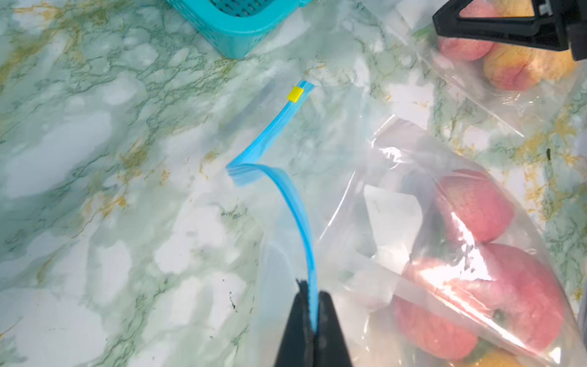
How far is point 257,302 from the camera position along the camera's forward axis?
11.13 inches

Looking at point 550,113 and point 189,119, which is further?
point 550,113

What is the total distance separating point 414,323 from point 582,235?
23.6 cm

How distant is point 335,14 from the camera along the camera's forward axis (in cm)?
35.3

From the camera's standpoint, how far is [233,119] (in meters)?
0.307

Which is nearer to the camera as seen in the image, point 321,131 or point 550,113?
point 321,131

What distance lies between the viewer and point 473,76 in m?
0.364

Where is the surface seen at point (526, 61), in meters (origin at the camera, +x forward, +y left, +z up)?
(0.324, -0.248, 0.122)

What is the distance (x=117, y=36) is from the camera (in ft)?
0.981

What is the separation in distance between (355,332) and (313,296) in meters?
0.219

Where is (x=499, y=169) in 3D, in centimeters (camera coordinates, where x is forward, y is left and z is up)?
(35.5, -22.7, 1.6)

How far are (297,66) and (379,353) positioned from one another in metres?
0.254

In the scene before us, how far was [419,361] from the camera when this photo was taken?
29.0 centimetres

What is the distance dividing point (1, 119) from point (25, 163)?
41 mm

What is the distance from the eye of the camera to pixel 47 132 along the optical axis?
274 millimetres

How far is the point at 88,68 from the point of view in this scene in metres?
0.289

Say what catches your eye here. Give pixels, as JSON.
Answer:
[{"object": "zipper", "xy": [279, 132]}]
